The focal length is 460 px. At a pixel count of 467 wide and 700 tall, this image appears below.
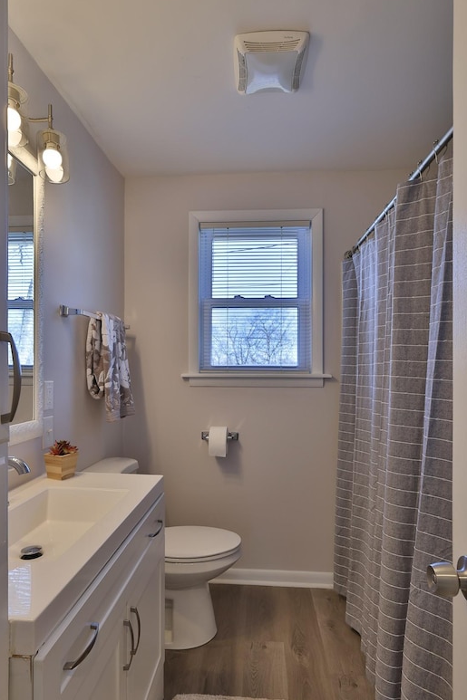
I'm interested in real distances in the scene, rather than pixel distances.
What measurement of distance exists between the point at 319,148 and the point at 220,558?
207 cm

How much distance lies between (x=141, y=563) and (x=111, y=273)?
1583 mm

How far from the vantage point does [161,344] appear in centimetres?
269

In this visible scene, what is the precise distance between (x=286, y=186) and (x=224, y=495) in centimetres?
183

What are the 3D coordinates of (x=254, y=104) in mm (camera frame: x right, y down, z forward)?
(88, -1048, 1970)

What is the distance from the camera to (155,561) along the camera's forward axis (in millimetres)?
1545

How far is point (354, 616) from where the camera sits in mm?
2151

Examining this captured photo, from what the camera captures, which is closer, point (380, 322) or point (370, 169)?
point (380, 322)

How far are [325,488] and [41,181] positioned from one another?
2.10 metres

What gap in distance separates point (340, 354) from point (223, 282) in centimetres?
80

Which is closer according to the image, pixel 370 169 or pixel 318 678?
pixel 318 678

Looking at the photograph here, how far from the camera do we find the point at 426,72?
1.78 metres

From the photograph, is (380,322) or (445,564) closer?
(445,564)

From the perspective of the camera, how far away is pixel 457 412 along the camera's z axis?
78cm

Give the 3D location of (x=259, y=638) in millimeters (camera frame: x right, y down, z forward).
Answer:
(121, 1345, 2093)

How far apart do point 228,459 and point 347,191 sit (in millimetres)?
1689

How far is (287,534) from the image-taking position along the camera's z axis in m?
2.62

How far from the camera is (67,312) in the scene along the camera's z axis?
1.85 m

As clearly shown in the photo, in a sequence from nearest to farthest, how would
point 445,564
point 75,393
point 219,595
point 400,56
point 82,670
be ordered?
point 445,564 → point 82,670 → point 400,56 → point 75,393 → point 219,595

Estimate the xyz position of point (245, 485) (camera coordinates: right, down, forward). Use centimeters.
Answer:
(7, 79, 263)

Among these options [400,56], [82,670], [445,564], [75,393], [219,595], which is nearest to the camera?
[445,564]

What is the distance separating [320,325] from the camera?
2.62 meters

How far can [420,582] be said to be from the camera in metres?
1.28
